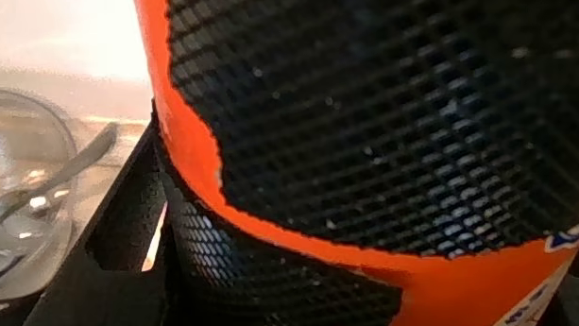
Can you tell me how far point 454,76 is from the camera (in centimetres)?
5.0

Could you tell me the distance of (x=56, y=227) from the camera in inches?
17.25

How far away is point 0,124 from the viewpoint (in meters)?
0.431

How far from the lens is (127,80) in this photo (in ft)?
1.447

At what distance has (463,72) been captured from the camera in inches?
1.97

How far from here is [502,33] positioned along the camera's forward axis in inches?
1.88
